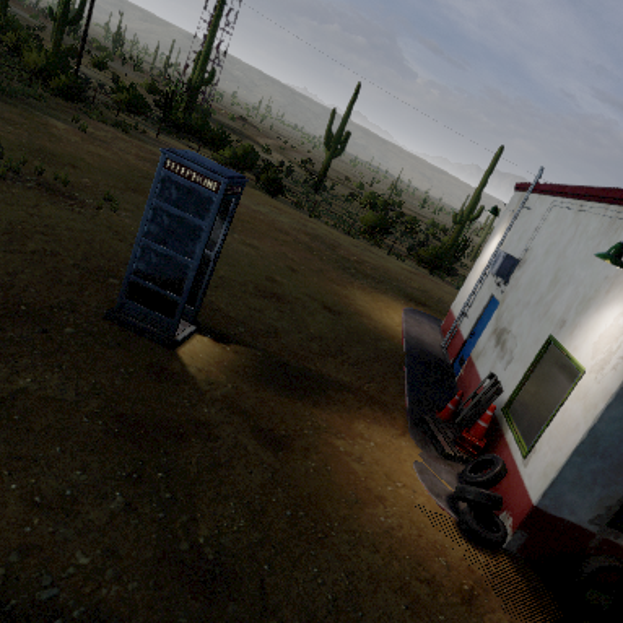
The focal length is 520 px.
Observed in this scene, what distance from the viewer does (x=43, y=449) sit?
514 centimetres

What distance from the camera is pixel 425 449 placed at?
8557mm

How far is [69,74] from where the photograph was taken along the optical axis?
91.3 ft

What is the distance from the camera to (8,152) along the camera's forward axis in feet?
48.3

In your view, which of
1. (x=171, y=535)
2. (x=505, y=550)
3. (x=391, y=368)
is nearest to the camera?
(x=171, y=535)

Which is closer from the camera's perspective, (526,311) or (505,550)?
(505,550)

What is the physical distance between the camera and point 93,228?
11.9m

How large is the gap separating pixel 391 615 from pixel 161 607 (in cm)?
224

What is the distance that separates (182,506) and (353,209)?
48786 mm

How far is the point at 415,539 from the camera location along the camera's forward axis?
6.13 m

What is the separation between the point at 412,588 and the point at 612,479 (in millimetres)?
3060

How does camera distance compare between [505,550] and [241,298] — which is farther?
[241,298]

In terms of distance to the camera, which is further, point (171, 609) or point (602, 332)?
point (602, 332)

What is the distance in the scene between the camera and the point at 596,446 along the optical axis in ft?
20.5

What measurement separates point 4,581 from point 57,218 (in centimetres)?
914

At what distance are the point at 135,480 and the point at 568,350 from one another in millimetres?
6307

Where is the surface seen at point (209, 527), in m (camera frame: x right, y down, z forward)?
(-1.00, 2.16, 5.02)

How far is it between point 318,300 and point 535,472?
8.28m

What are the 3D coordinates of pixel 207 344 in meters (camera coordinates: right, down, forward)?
(-1.73, 0.59, 8.86)

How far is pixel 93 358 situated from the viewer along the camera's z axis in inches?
278

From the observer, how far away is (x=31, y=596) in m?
3.76

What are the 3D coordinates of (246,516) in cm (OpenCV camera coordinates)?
(-68, 219, 537)

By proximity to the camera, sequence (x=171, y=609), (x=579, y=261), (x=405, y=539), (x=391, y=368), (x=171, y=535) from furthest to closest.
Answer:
(x=391, y=368) → (x=579, y=261) → (x=405, y=539) → (x=171, y=535) → (x=171, y=609)
